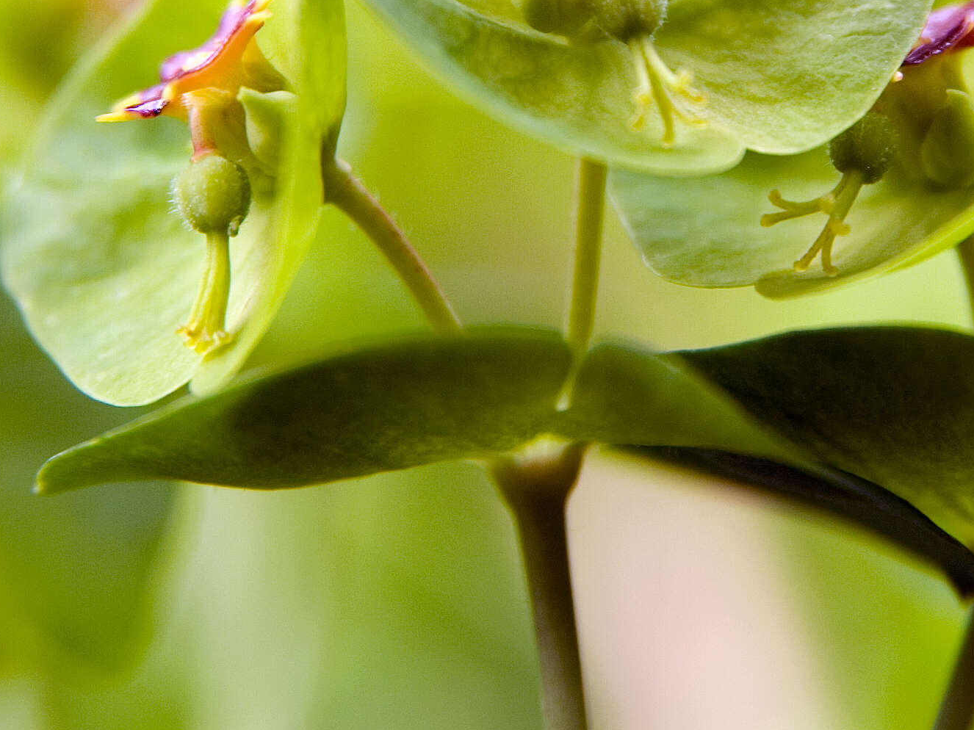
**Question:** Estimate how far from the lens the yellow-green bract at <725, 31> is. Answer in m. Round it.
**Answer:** 0.11 m

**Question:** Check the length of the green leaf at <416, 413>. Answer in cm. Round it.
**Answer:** 3 cm

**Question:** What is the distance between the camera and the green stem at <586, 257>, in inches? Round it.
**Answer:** 4 in

